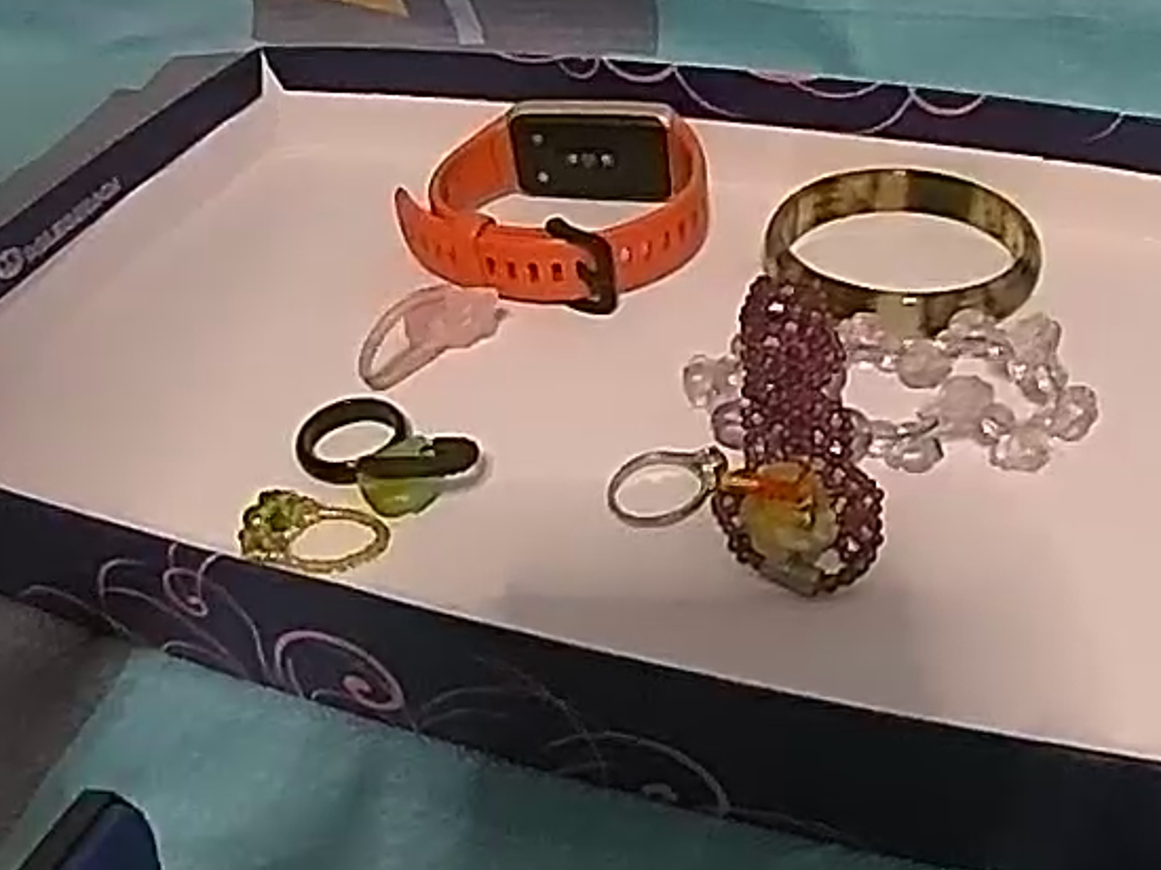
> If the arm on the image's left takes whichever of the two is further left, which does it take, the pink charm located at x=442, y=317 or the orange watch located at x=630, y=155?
The pink charm.
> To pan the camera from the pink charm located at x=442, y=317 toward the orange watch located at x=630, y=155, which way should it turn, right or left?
Right.
